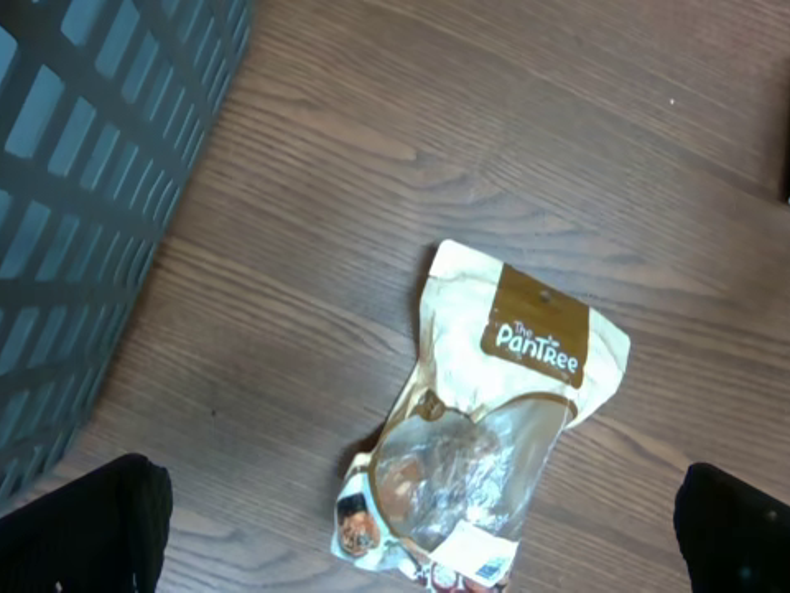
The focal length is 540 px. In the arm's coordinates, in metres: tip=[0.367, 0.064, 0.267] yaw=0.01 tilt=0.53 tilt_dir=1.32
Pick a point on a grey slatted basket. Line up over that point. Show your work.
Grey slatted basket: pixel (56, 101)
Going straight down, the gripper lands at: (357, 367)
Gap right in the image ≈ -0.100 m
Gap up in the image ≈ 0.097 m
Image right, in the arm's axes = (cos(yaw), sin(yaw)) = (cos(0.01), sin(0.01)) = (1.000, 0.010)
Image up, in the arm's axes = (-sin(yaw), cos(yaw)) = (-0.010, 1.000)
Move = gap right · image right + gap up · image up = -0.100 · (1.000, 0.010) + 0.097 · (-0.010, 1.000) = (-0.101, 0.096) m
New position = tip + move = (0.367, 0.064) + (-0.101, 0.096) = (0.266, 0.160) m
Length of the move = √((-0.101)² + 0.096²) = 0.139 m
Already lined up (within 0.02 m)? 0.139 ≥ 0.02, so no
